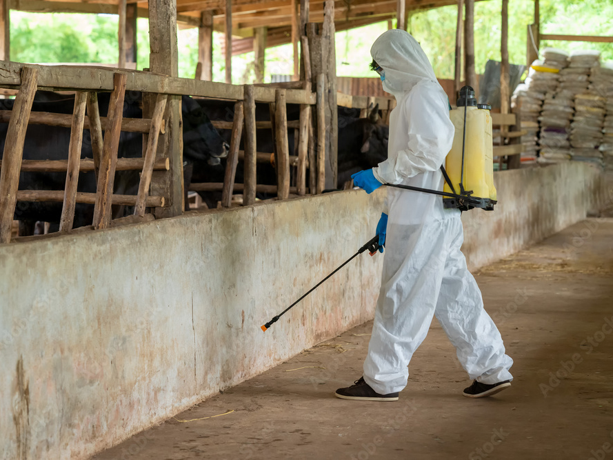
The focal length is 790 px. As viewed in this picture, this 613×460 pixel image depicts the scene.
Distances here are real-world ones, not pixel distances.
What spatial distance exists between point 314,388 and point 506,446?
136 centimetres

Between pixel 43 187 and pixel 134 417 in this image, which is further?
pixel 43 187

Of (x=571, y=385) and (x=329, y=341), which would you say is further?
(x=329, y=341)

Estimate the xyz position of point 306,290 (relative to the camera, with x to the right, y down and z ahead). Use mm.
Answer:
(0, 432, 5668)

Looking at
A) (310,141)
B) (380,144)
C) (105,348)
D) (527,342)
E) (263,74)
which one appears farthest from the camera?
(263,74)

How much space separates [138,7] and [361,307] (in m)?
9.26

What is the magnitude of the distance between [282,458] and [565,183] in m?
11.4

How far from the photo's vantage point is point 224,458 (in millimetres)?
3548

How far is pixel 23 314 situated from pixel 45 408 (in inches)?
16.5

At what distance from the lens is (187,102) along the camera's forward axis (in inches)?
301

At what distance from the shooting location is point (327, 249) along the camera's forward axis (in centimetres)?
604

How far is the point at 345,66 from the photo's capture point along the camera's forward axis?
102 feet

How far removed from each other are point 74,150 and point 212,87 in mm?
1379

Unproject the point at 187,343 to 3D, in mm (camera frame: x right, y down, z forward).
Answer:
(-649, 619, 4269)

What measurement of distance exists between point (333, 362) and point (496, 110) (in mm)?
13307

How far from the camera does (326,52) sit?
726cm

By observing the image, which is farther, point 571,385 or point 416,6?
point 416,6

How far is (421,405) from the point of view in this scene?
434cm

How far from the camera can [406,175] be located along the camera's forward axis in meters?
4.34

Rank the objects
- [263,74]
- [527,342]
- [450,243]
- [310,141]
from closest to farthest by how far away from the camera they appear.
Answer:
[450,243], [527,342], [310,141], [263,74]

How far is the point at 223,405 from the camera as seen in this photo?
4.35 m

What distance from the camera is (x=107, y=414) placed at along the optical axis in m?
3.64

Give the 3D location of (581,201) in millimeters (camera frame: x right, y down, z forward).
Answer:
(5213, -536, 14979)
